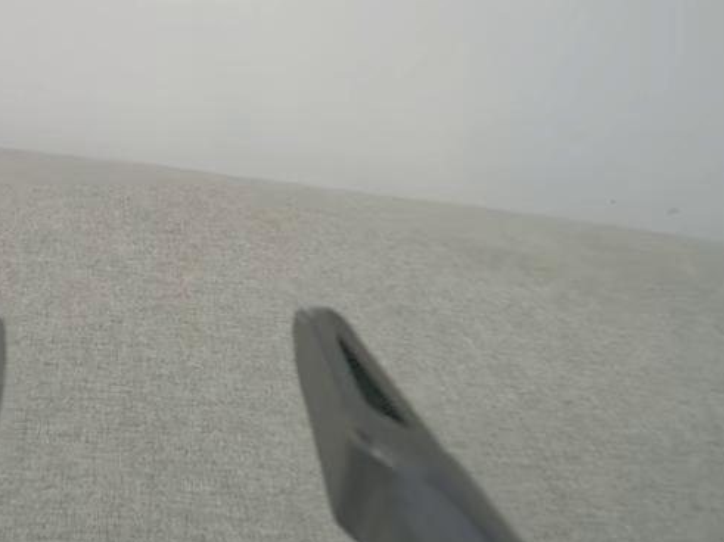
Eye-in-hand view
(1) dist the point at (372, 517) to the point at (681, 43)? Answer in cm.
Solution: My estimate is 71.5 cm.
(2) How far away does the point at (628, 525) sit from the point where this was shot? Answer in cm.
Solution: Roughly 29.3 cm.
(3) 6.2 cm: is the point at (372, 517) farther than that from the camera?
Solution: Yes.
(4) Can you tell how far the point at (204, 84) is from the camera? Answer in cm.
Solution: Somewhere near 59.0 cm.
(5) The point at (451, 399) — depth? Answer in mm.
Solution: About 316 mm from the camera.
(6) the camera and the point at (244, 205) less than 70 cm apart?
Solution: Yes.
